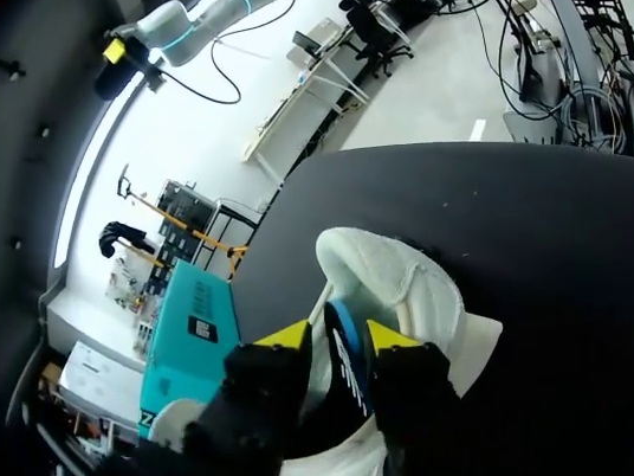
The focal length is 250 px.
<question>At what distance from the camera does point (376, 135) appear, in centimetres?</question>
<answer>The depth is 205.1 cm.</answer>
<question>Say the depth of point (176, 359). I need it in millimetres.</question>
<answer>Its depth is about 278 mm.</answer>
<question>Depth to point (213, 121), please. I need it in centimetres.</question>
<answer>257.9 cm, roughly.</answer>
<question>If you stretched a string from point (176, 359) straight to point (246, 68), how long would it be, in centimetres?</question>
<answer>327.8 cm</answer>
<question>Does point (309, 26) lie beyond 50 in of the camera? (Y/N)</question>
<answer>Y</answer>
